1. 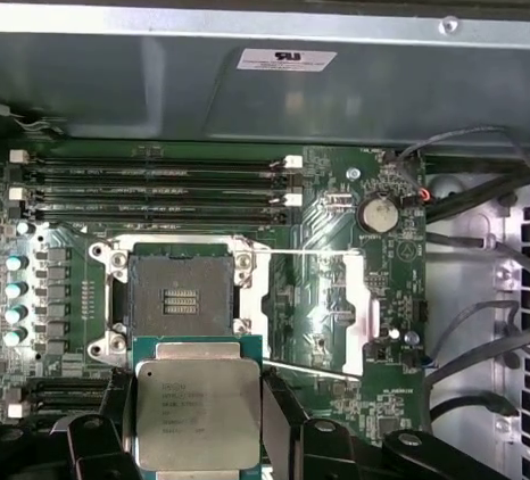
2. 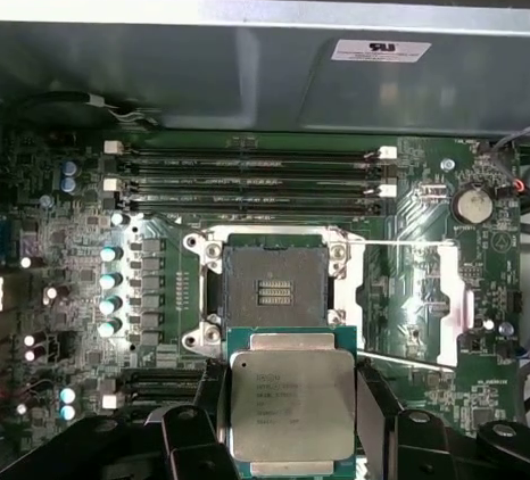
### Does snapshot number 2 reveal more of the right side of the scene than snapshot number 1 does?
no

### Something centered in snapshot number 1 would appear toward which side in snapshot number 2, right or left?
right

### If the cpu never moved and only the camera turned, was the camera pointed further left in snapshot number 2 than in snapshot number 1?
yes

